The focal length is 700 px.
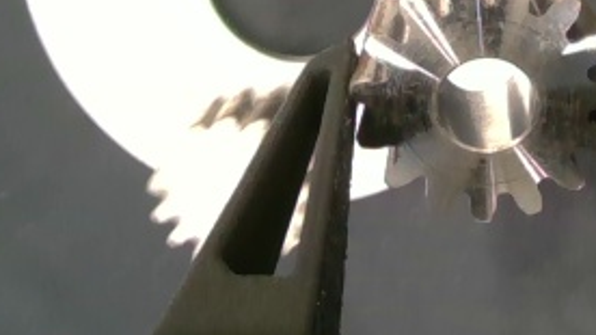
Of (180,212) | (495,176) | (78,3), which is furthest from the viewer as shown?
(180,212)

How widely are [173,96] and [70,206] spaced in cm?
5.5

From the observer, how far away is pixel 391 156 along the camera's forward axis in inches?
4.46

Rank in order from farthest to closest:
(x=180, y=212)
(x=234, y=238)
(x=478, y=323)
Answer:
(x=478, y=323) → (x=180, y=212) → (x=234, y=238)

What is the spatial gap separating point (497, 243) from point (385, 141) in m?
0.127

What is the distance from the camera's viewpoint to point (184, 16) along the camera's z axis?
19.6cm

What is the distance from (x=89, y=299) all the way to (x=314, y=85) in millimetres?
166

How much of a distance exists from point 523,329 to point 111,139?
0.148m

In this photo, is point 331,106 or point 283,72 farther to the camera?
point 283,72

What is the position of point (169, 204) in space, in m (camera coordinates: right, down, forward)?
(-0.037, 0.010, 0.218)

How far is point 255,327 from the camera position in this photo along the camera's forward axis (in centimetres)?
7.4

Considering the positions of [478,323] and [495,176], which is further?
[478,323]

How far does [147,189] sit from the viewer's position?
0.751ft

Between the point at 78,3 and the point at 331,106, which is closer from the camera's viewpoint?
the point at 331,106

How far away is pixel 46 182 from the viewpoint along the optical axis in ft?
0.760

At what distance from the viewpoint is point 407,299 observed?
23.8 centimetres

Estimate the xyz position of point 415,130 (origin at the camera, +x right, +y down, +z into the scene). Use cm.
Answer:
(1.9, -0.6, 10.9)

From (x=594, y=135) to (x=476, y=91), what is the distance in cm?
2.0

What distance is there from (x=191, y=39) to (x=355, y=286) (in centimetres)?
9.7

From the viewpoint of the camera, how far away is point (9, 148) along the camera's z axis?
22.8 cm

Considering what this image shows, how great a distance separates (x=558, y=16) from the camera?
0.097 meters

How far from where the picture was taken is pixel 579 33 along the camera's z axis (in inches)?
3.99

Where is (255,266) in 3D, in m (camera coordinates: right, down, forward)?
(-0.004, 0.011, 0.086)
